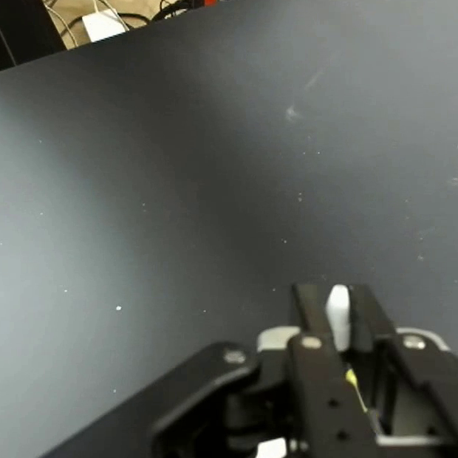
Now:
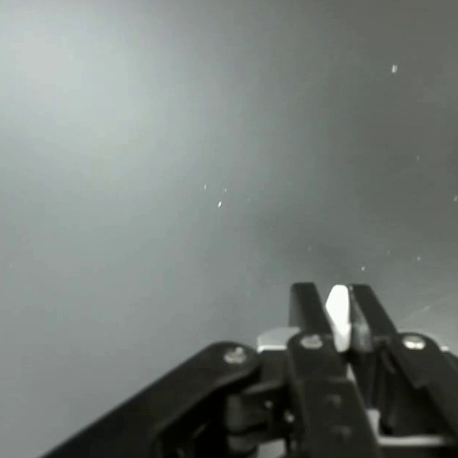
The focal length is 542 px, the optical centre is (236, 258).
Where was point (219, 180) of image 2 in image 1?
out of view
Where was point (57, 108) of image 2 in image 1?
out of view
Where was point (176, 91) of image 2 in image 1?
out of view
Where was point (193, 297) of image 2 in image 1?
out of view
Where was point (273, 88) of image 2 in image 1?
[13, 302]
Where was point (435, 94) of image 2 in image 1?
[145, 339]
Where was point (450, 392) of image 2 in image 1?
on the gripper
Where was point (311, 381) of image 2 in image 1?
on the gripper
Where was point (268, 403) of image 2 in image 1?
on the gripper
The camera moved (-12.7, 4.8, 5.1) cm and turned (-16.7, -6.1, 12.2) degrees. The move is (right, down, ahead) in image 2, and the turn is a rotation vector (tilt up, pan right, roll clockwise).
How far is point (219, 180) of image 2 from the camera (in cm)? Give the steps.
Match in image 1: out of view, so can't triangulate
Depth ≈ 30.2 cm
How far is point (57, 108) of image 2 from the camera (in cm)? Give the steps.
Match in image 1: out of view, so can't triangulate
Depth ≈ 31.6 cm
